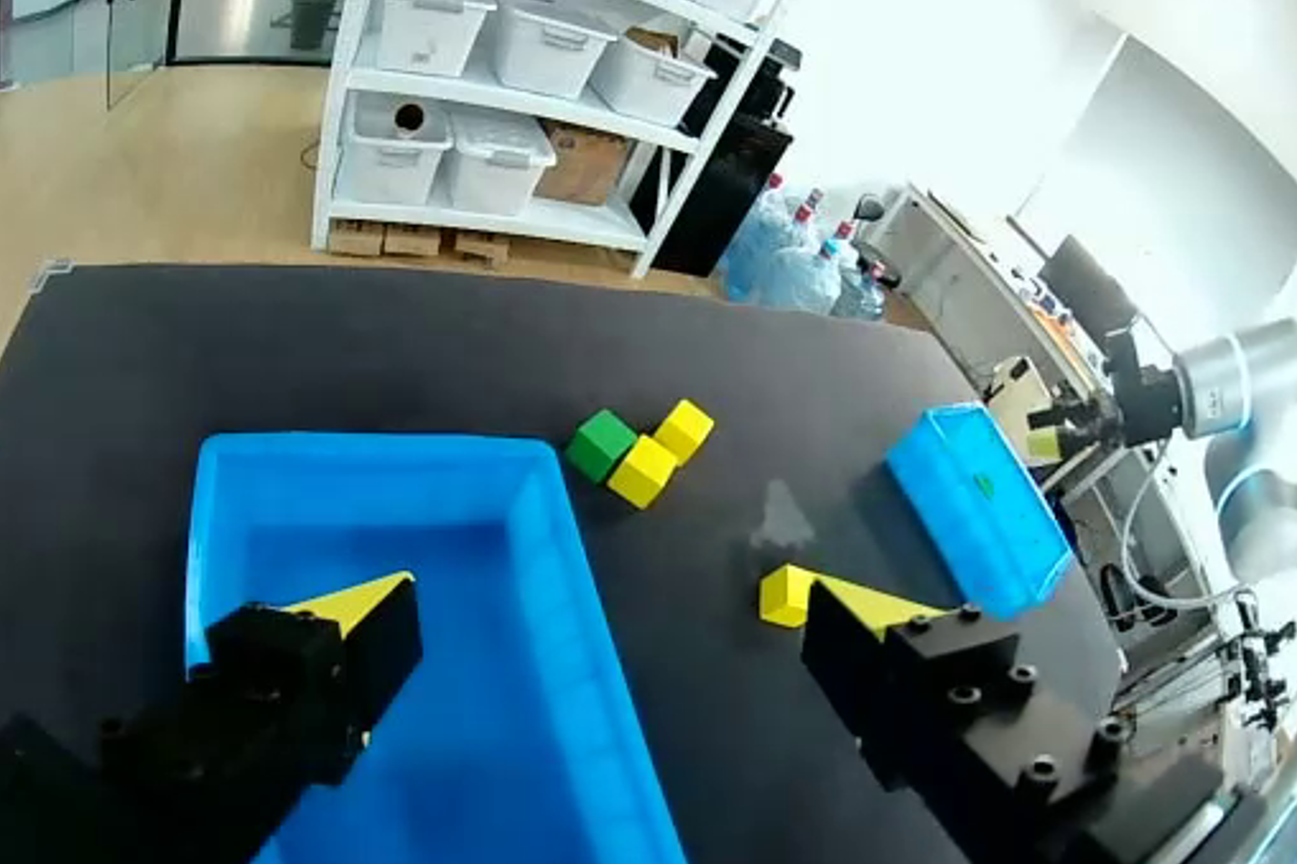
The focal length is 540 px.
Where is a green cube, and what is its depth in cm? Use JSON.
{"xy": [600, 442], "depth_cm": 33.6}
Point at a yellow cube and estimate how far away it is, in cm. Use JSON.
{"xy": [645, 467], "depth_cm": 33.5}
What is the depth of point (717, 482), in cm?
39.1
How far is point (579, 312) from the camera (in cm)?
46.1
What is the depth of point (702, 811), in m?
0.221
